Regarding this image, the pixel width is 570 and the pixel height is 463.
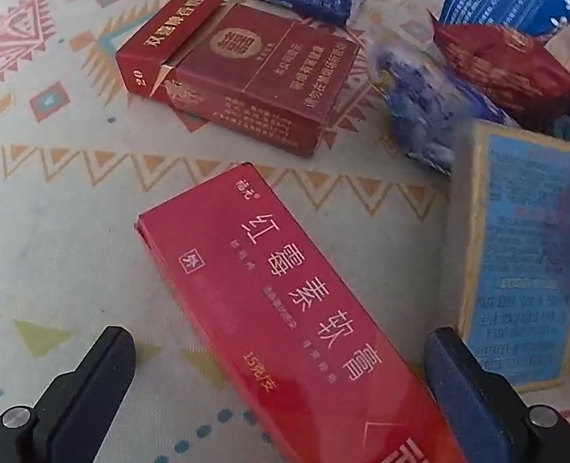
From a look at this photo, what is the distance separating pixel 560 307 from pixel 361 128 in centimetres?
11.1

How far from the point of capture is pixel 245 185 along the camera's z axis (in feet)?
0.404

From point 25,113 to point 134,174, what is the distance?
2.74 inches

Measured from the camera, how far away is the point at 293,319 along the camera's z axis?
0.107m

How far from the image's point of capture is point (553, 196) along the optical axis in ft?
0.350

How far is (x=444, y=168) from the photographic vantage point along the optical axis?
0.154 meters

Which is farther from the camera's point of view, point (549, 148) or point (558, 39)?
point (558, 39)

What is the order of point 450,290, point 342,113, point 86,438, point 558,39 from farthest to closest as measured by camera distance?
point 558,39, point 342,113, point 450,290, point 86,438

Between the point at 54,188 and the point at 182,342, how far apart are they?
0.079 meters

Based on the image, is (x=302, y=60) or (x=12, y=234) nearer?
(x=12, y=234)

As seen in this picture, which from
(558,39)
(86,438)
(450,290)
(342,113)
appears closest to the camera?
(86,438)

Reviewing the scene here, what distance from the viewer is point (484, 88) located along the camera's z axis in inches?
6.03

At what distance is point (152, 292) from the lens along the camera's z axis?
13.0 cm

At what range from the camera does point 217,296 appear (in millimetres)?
107

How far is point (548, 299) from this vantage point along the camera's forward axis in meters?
0.110

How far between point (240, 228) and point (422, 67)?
0.091 metres

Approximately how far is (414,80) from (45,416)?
152 millimetres

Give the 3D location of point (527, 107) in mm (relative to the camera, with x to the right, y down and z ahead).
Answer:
(101, -51, 143)

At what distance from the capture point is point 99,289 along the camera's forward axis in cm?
12.7

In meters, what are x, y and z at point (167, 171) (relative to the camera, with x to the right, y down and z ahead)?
(-0.045, -0.023, 0.151)

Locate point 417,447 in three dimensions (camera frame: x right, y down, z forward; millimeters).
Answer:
(35, 57, 94)

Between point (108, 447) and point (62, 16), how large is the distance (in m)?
0.222
